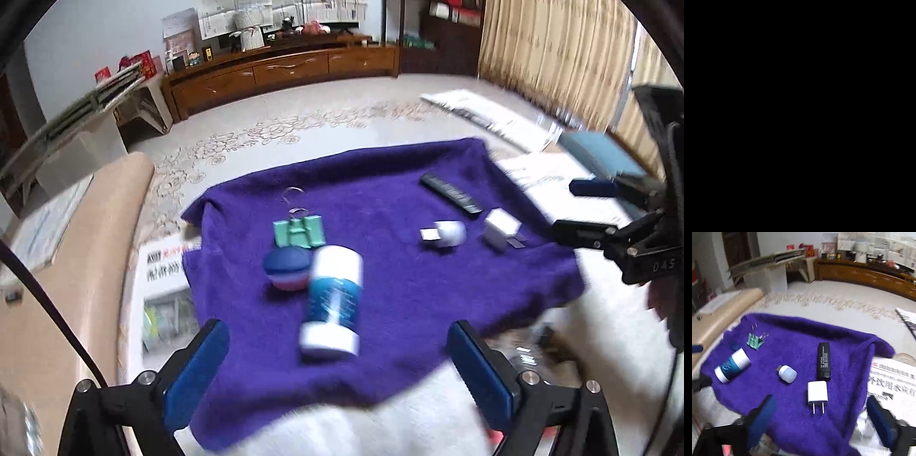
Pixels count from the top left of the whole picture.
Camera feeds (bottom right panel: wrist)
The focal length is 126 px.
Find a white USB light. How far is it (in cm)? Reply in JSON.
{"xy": [787, 373], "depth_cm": 19.0}
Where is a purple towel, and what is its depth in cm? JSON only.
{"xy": [797, 423], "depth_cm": 16.1}
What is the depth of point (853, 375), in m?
0.201
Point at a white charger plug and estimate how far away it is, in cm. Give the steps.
Position in the image: (817, 394)
Endpoints: (807, 397), (827, 397)
Span in the image = 827 - 807 = 20 px
Physical span ~ 2.6 cm
Distance = focal length * physical span / span in the image = 126 * 2.6 / 20 = 16.4 cm
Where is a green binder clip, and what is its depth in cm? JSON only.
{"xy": [755, 340], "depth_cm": 25.1}
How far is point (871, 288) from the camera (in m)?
1.544
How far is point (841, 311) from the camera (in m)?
0.342
